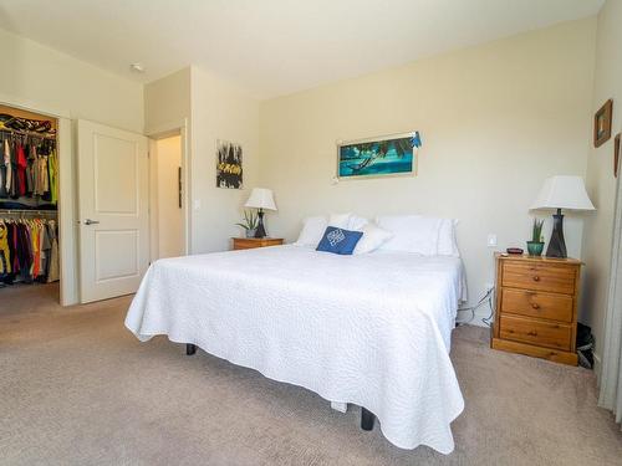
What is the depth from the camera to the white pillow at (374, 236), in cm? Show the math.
Edges: (372, 223), (357, 254)
Real size across the view ≈ 31.8 cm
Size in pixels = √((372 − 357)² + (254 − 223)²) = 34 px
Focal length ≈ 300 px
Distance from the camera = focal length × real size / size in pixels = 300 × 31.8 / 34 = 280.6 cm
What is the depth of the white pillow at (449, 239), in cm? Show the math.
Edges: (448, 218), (448, 255)
Real size across the view ≈ 33.6 cm
Size in pixels = 255 − 218 = 37 px
Distance from the camera = focal length × real size / size in pixels = 300 × 33.6 / 37 = 272.4 cm
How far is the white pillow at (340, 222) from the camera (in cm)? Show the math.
Edges: (328, 221), (349, 221)
Real size across the view ≈ 22.0 cm
Size in pixels = 349 − 328 = 21 px
Distance from the camera = focal length × real size / size in pixels = 300 × 22.0 / 21 = 314.3 cm
